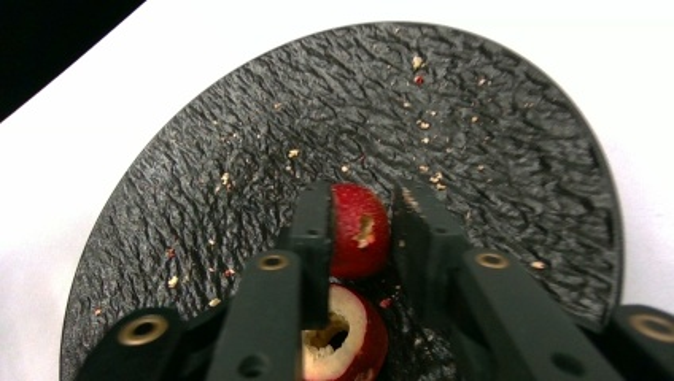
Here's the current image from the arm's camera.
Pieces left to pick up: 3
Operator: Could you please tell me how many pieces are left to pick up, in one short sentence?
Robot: There are 3 pieces left to pick up.
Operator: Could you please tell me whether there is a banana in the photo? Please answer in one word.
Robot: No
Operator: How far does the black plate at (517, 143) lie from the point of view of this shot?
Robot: 112 mm
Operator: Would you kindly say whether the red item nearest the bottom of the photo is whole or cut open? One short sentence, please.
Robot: It is cut open, with a hollow in its pale inside.
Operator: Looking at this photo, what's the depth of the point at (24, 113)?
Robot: 373 mm
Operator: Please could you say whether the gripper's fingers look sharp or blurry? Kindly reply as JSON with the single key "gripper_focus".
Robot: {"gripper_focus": "blurry"}
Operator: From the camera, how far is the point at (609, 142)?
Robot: 121 mm
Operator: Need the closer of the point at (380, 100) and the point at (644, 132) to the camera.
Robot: the point at (644, 132)
